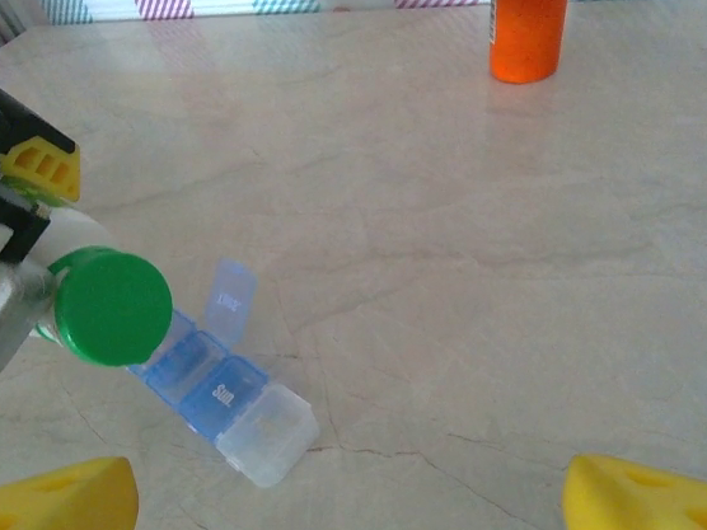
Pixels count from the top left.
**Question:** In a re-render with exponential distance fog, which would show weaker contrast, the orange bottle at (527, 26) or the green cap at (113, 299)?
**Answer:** the orange bottle

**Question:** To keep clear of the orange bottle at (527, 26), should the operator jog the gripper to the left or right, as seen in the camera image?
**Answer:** left

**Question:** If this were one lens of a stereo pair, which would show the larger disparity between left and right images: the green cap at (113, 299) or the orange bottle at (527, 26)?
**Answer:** the green cap

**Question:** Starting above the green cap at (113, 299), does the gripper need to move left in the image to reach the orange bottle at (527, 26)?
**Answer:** no

